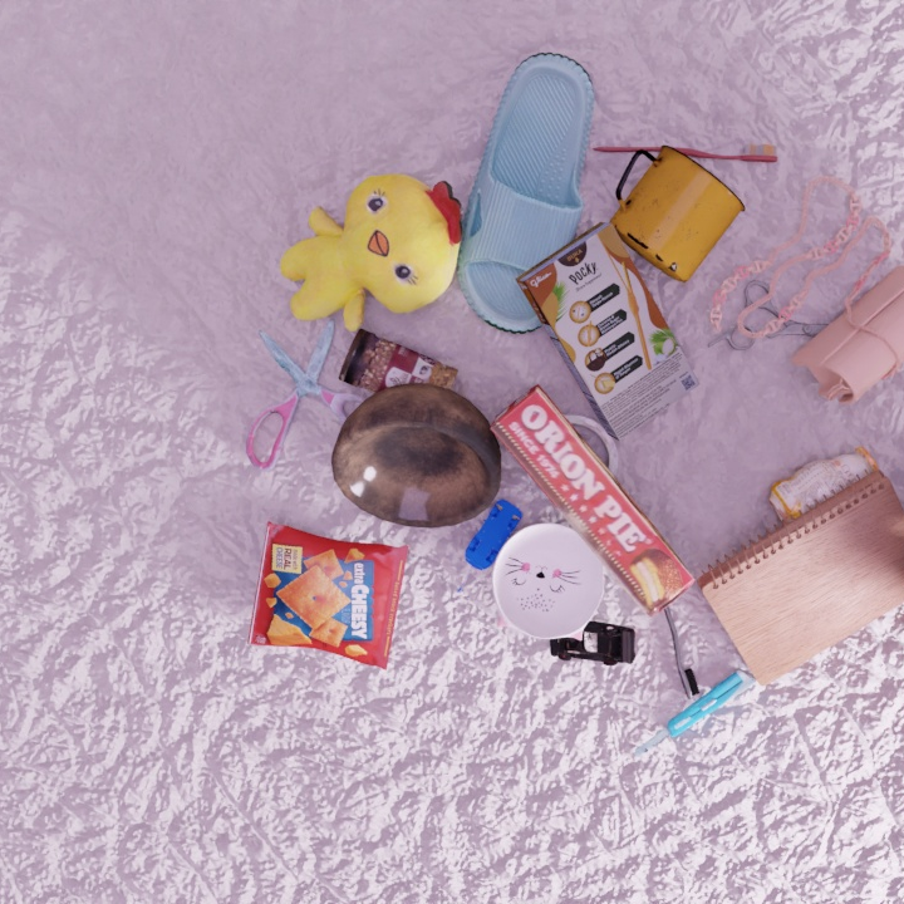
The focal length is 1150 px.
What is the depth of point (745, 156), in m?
1.140
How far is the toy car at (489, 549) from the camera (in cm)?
118.7
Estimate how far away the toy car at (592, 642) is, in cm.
118.0
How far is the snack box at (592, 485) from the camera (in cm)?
111.3
